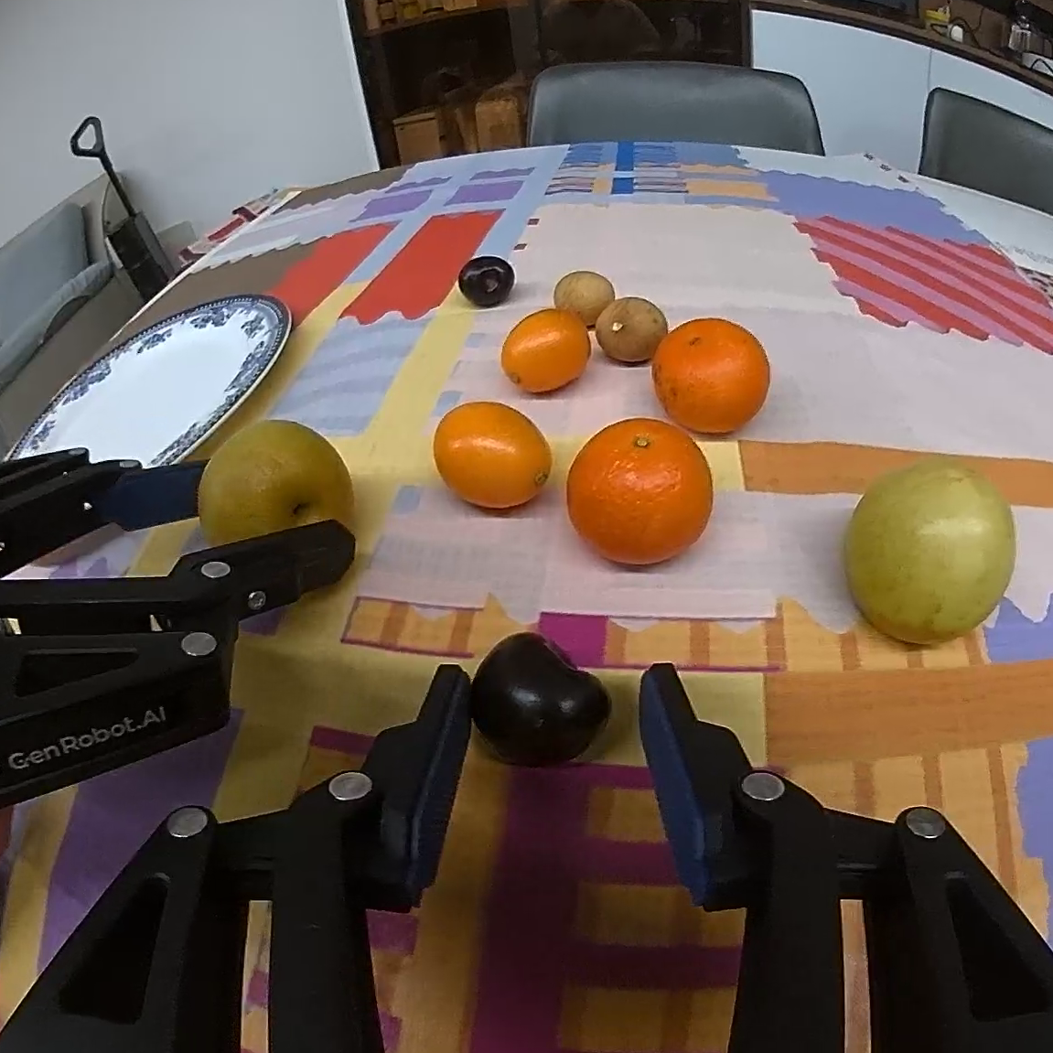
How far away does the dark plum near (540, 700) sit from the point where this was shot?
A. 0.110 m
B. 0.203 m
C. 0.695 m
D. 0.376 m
A
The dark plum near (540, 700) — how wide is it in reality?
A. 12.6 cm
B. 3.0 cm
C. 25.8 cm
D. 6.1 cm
B
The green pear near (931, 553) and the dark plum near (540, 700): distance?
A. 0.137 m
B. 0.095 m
B
